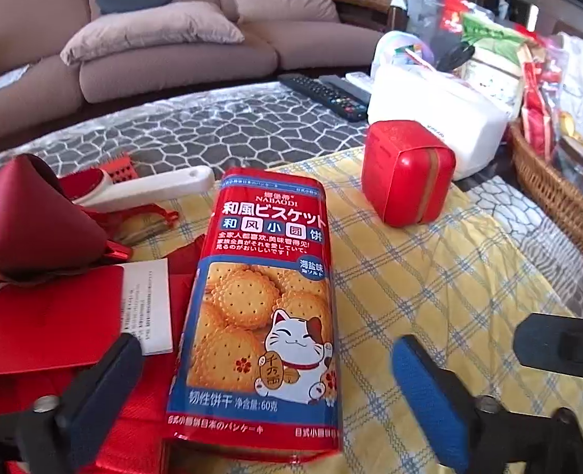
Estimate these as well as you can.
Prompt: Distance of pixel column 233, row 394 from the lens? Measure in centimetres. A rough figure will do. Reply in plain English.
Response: From the viewpoint of this photo, pixel column 233, row 394 is 10 cm away.

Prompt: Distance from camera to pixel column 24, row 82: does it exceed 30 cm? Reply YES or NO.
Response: YES

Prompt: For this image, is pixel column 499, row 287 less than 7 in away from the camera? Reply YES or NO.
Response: NO

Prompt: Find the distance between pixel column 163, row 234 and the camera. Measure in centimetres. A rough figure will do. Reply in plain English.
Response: Along the camera's viewing axis, pixel column 163, row 234 is 25 cm out.

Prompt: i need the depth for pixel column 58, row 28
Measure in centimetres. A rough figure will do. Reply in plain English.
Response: In camera coordinates, pixel column 58, row 28 has a depth of 85 cm.

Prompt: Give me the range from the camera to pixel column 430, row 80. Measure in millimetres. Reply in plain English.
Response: Pixel column 430, row 80 lies at roughly 357 mm from the camera.

